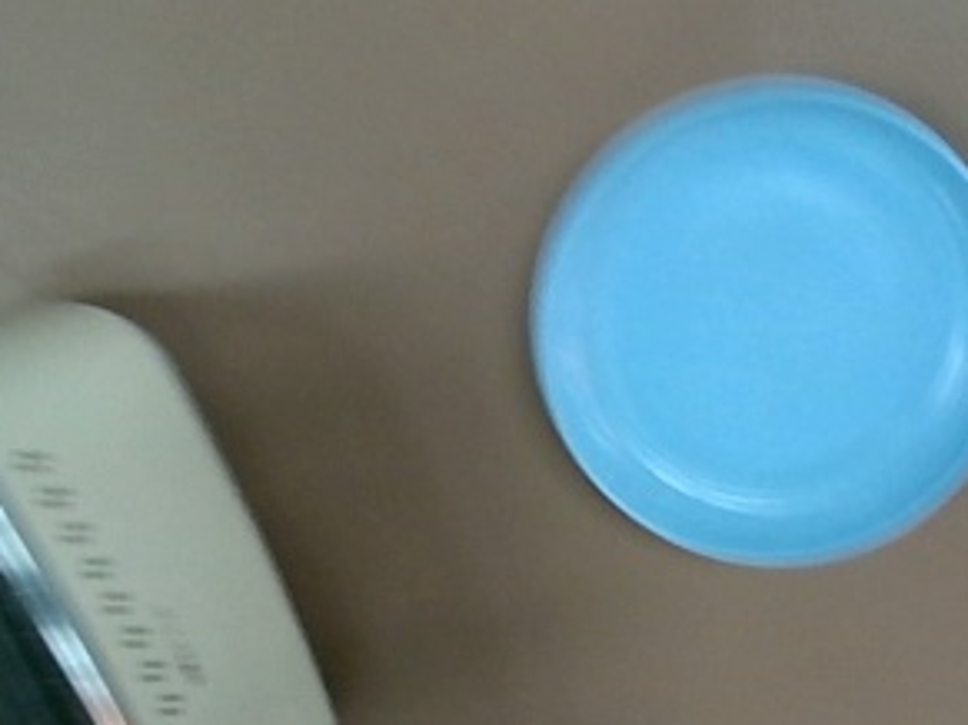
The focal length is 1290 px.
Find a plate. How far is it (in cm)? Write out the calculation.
Location: (776, 327)
Edge pixels: (668, 105), (886, 539)
Size in the image = √((886 - 668)² + (539 - 105)²) = 486 px
Actual size ≈ 20.4 cm
Depth = focal length · actual size / size in the image = 1290 · 20.4 / 486 = 54.1 cm
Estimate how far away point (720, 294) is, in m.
0.538
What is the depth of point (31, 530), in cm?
39.1
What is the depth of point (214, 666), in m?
0.473
